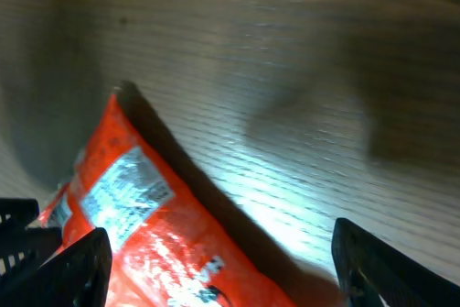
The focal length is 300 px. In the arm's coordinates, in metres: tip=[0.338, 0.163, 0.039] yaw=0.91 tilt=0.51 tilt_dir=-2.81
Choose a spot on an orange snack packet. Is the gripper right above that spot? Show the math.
Orange snack packet: pixel (181, 266)
Where the gripper would land: (260, 199)
Error right in the image ≈ -0.029 m
Error up in the image ≈ -0.029 m
Image right, in the arm's axes = (cos(yaw), sin(yaw)) = (cos(0.91), sin(0.91)) = (0.614, 0.790)
Image up, in the arm's axes = (-sin(yaw), cos(yaw)) = (-0.790, 0.614)
Move = error right × image right + error up × image up = -0.029 × (0.614, 0.790) + (-0.029) × (-0.790, 0.614) = (0.005, -0.041) m
New position = tip + move = (0.338, 0.163) + (0.005, -0.041) = (0.343, 0.122) m
Length of the move = √(0.005² + (-0.041)²) = 0.041 m
Lined up (within 0.02 m)? 0.041 ≥ 0.02, so no
